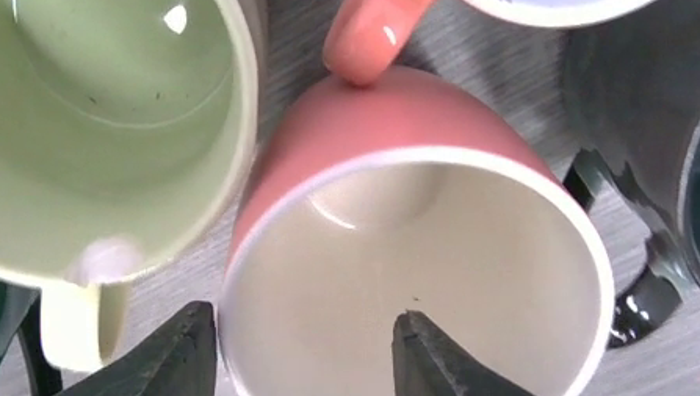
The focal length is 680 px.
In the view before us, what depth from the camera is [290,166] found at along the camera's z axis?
134mm

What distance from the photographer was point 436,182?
22.7 cm

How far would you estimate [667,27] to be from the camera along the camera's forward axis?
0.16 m

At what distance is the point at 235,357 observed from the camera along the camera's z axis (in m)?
0.14

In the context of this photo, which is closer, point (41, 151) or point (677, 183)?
point (677, 183)

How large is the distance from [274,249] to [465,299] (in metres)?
0.06

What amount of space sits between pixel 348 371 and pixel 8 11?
14.3 cm

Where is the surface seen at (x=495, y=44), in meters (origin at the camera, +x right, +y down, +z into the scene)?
(0.046, -0.048, 0.221)

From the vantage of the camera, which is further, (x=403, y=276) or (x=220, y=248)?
(x=220, y=248)

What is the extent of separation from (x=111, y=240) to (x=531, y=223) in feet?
0.32

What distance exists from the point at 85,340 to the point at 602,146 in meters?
0.15

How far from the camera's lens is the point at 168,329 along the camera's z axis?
0.404ft

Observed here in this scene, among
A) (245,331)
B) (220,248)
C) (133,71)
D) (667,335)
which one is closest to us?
(245,331)

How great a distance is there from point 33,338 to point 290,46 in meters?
0.13

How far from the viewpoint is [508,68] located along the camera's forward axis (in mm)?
225

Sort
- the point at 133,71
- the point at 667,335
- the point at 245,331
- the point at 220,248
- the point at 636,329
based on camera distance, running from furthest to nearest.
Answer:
the point at 667,335 → the point at 220,248 → the point at 133,71 → the point at 636,329 → the point at 245,331

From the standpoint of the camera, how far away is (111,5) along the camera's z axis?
7.98 inches

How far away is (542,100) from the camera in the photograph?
23.0cm

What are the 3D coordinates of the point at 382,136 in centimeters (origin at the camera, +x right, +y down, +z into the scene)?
(0.6, -1.1, 12.9)

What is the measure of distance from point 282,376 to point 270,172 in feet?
0.16

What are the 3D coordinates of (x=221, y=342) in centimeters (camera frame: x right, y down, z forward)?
(-2.6, 2.9, 13.5)

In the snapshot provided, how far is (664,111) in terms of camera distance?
15.5cm

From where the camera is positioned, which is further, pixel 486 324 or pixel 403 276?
pixel 403 276
